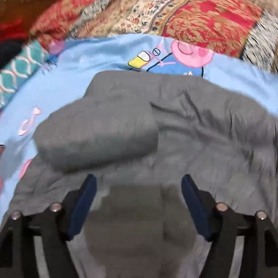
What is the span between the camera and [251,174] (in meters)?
0.17

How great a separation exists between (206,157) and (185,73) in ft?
0.83

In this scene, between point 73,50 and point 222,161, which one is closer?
point 222,161

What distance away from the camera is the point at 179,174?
7.81 inches

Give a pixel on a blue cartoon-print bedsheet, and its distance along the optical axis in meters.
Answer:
(93, 51), 0.464 meters

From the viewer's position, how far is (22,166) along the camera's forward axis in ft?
0.99

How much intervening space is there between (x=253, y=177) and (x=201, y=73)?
282mm

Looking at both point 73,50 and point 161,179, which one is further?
point 73,50

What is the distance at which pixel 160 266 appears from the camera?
15.1 centimetres

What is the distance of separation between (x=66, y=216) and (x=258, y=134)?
277 millimetres

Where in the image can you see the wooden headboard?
(2, 7)

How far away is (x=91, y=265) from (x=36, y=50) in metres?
0.86

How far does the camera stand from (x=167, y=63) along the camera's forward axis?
1.216 feet

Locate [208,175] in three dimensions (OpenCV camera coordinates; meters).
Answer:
(0.095, 0.049, 0.186)

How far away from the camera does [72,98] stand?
1.351ft

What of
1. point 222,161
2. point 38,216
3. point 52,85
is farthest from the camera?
point 52,85

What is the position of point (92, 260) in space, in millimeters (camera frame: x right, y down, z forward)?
(-72, 187, 166)

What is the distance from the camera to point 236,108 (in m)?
0.23

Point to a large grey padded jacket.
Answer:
(185, 138)

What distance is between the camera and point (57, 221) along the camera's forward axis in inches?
2.50
